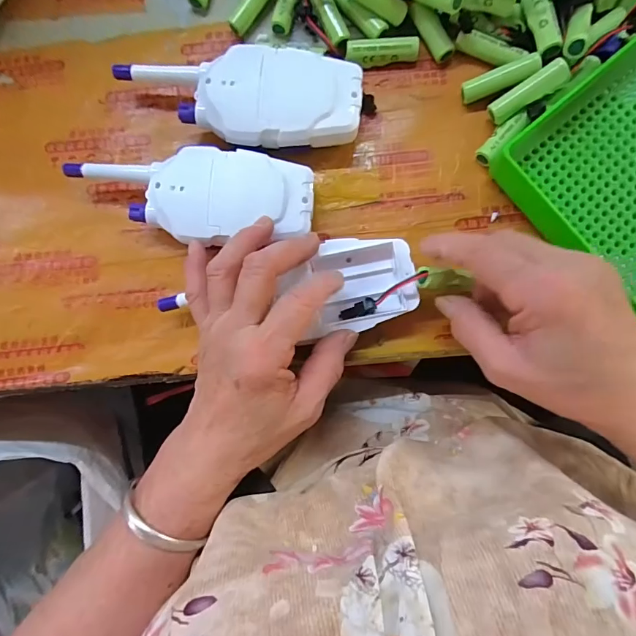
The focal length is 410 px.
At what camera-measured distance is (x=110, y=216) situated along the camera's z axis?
30.6 cm

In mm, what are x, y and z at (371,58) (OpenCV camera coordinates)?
(38, -183, 293)

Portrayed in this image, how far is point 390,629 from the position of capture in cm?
16.5

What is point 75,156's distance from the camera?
1.007 ft

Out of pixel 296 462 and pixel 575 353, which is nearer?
pixel 575 353

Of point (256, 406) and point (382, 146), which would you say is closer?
point (256, 406)

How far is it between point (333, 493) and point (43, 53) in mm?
383

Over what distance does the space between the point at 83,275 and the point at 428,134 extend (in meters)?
0.272

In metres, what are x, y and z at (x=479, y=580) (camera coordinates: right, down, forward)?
(0.065, 0.105, 0.166)

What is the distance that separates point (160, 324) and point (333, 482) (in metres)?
0.164

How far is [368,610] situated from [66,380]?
25.5 centimetres

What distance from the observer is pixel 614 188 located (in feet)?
0.914

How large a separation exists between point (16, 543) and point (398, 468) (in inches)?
27.95

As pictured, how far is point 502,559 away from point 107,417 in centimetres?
39.9

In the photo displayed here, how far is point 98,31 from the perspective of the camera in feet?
1.039

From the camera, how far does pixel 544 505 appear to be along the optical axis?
19.4 centimetres

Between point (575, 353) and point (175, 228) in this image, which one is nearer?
point (575, 353)

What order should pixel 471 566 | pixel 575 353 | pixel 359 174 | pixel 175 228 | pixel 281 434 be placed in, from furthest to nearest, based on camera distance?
pixel 359 174 > pixel 175 228 > pixel 281 434 > pixel 575 353 > pixel 471 566

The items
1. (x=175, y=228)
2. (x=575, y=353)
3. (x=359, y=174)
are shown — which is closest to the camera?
(x=575, y=353)

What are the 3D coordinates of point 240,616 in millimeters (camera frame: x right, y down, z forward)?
(-31, 121, 168)

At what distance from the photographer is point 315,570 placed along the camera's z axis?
0.185 m

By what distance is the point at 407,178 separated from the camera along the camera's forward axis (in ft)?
0.974

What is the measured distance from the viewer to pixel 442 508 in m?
0.223
